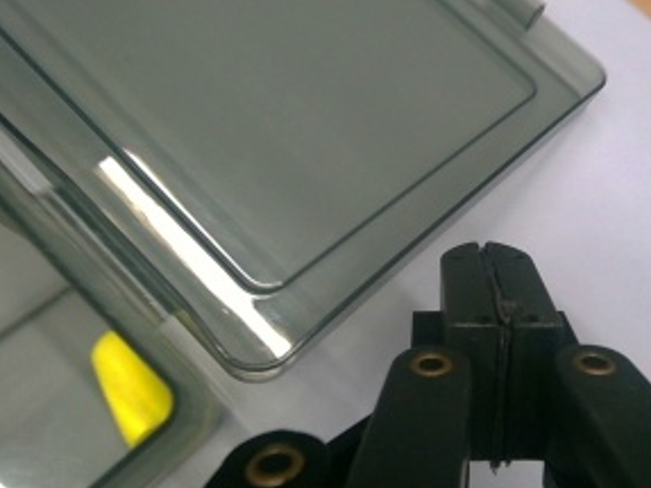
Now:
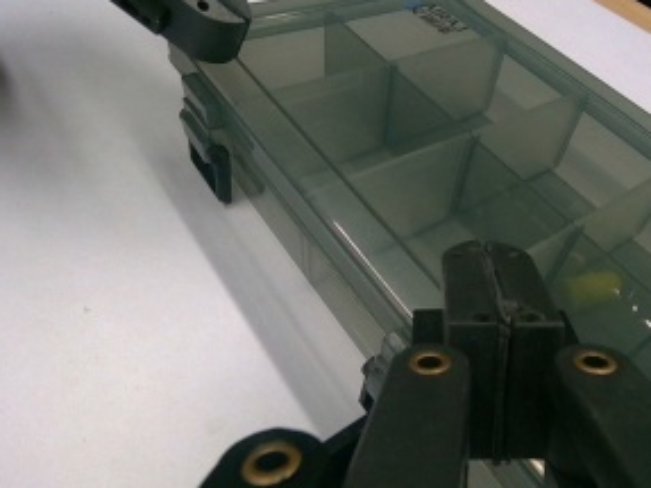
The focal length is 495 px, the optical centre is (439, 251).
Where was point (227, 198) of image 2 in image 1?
out of view
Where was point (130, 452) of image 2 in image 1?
out of view
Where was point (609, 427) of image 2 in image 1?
on the gripper
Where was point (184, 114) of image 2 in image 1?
out of view
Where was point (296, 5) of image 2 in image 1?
out of view
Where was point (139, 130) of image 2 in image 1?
out of view
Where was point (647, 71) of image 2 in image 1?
out of view
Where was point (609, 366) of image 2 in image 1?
on the gripper
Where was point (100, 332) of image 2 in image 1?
out of view
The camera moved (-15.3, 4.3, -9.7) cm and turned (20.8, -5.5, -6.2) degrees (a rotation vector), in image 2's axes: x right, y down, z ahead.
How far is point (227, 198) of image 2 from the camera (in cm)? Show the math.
Same point in image 1: out of view, so can't triangulate
Depth ≈ 18.0 cm
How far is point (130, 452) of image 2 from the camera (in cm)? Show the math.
Same point in image 1: out of view, so can't triangulate
Depth ≈ 12.5 cm
